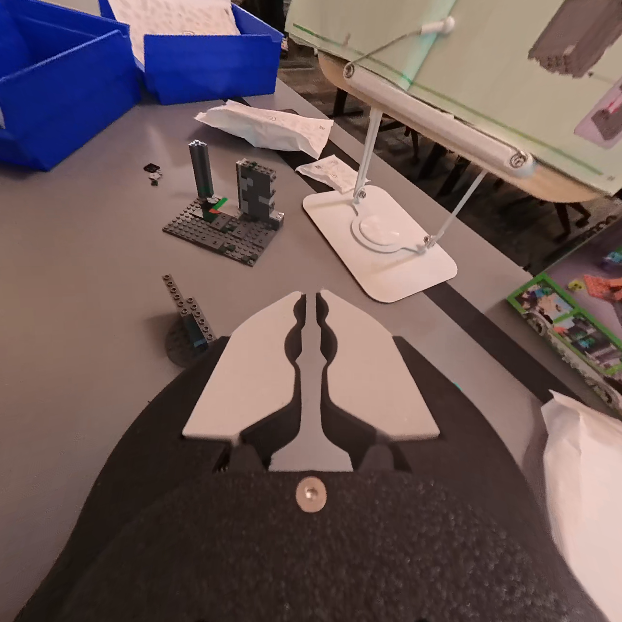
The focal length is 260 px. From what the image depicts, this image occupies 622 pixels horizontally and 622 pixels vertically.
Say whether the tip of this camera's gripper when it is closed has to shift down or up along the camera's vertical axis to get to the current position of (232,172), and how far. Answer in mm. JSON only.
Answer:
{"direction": "up", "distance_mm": 221}

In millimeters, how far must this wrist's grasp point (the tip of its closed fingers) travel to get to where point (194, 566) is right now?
115

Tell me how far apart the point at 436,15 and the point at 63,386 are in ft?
1.493

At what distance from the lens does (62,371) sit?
0.233m

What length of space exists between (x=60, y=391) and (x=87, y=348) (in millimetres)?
41

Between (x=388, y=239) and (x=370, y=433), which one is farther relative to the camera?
(x=388, y=239)

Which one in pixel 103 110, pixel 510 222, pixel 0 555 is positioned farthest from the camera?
pixel 510 222

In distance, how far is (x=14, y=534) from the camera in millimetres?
175

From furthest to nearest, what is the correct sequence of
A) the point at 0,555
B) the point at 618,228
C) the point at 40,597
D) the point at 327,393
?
1. the point at 618,228
2. the point at 0,555
3. the point at 327,393
4. the point at 40,597

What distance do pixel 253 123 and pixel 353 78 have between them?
0.231m

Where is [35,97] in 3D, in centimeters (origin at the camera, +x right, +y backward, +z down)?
(-33.5, -31.8, -25.9)

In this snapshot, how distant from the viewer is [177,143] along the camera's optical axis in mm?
449

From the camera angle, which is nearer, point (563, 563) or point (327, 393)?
point (563, 563)

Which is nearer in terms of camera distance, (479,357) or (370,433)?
(370,433)

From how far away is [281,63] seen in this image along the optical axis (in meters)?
2.825

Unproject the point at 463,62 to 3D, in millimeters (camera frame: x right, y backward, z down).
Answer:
(133, -228, -217)

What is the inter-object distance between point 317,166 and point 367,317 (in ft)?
1.496

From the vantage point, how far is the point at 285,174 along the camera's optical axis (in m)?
0.453

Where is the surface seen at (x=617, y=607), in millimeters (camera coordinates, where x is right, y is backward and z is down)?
(221, -188, 214)

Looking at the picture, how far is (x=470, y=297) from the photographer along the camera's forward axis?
0.366 metres

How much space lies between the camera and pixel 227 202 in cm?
37.9

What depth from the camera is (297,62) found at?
114.25 inches

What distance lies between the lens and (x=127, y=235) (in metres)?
0.327

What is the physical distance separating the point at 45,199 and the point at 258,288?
302mm

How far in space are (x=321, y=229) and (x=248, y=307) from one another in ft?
0.553

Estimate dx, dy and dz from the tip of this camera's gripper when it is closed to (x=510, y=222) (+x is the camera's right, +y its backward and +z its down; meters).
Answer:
(1.378, -1.659, -0.602)

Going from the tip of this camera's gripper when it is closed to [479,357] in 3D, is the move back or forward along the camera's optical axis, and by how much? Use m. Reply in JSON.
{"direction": "forward", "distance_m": 0.170}
